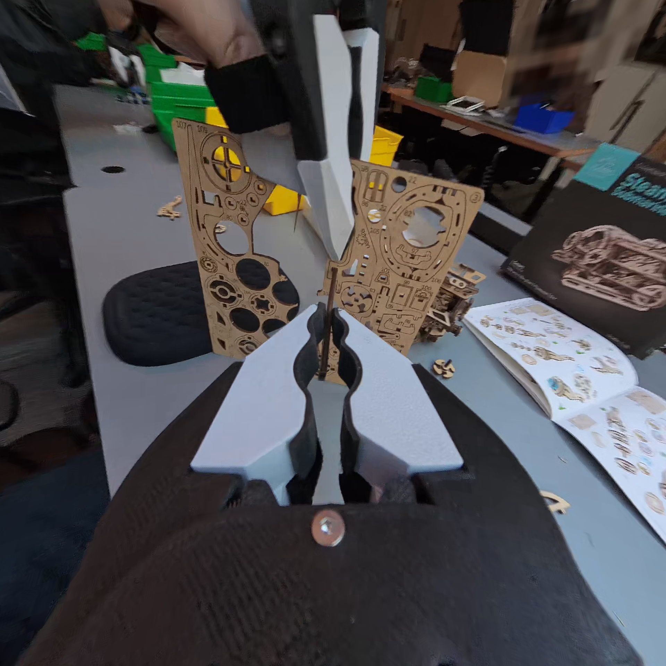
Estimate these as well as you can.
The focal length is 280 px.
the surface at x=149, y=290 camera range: 11.1 in
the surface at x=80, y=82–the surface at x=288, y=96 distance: 51.1 in
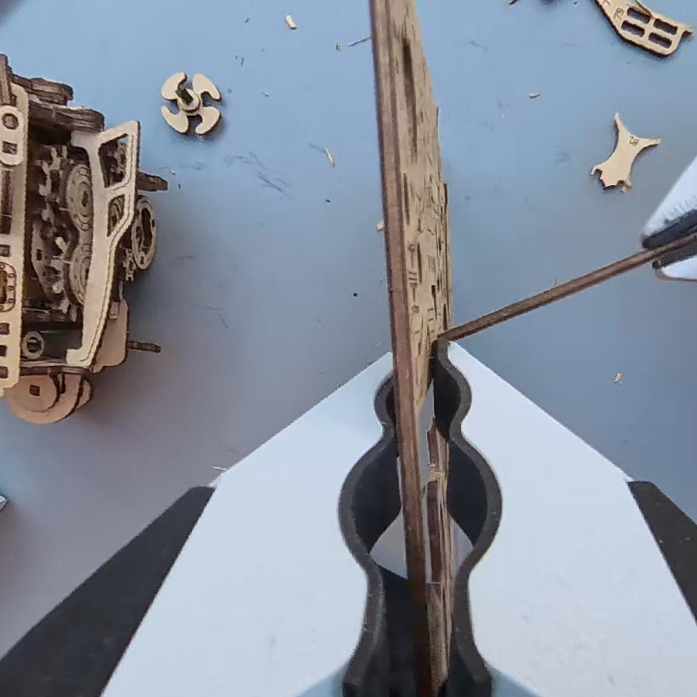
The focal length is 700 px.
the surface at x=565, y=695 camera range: 2.5 in
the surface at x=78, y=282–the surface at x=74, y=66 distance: 4.0 in
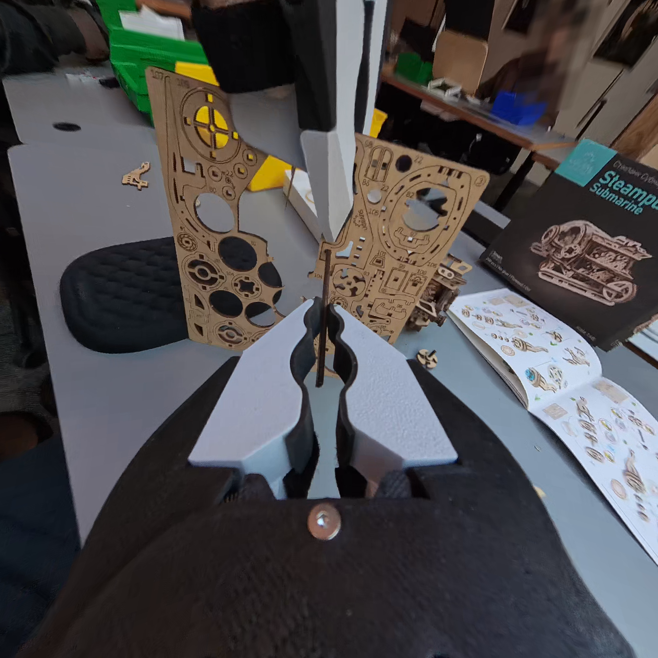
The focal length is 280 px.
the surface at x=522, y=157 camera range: 133.9 in
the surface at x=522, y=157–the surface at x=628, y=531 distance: 175.6 in
